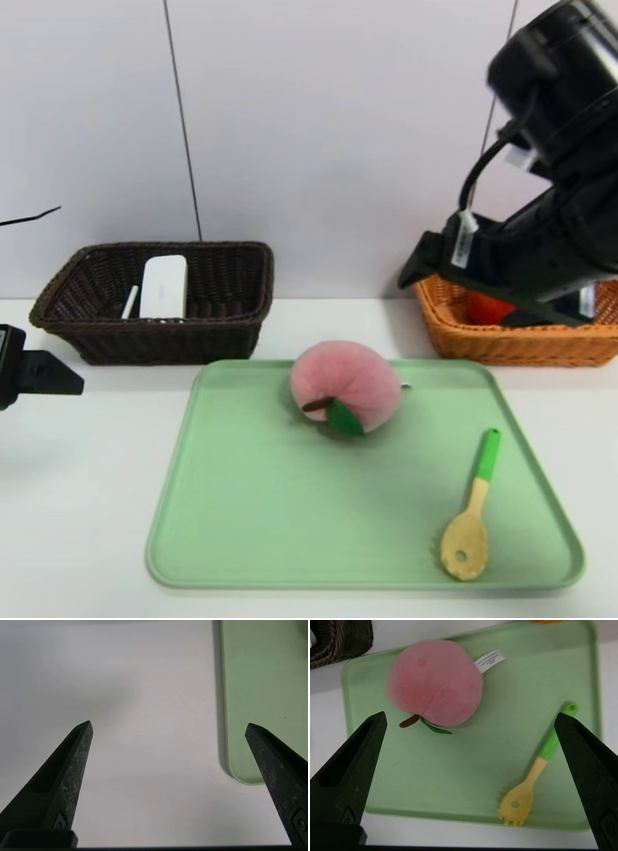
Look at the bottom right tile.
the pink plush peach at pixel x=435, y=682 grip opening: 11.3 cm
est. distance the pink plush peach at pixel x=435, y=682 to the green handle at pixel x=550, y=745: 16.1 cm
